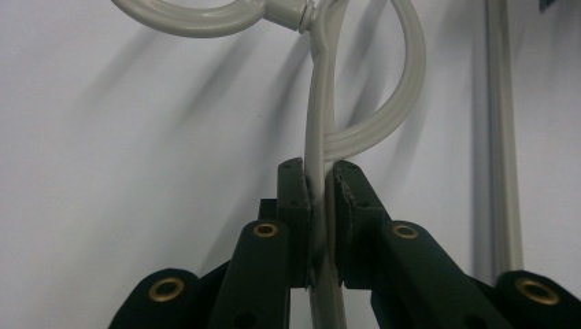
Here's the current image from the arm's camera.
farther item, the spot at [133, 36] vs the spot at [539, 167]:
The spot at [133, 36].
farther item, the spot at [510, 108] vs the spot at [63, 251]:
The spot at [510, 108].
farther item, the spot at [156, 278] vs the spot at [145, 240]:
The spot at [145, 240].
the spot at [133, 36] distance from the spot at [539, 167]:
24 centimetres.
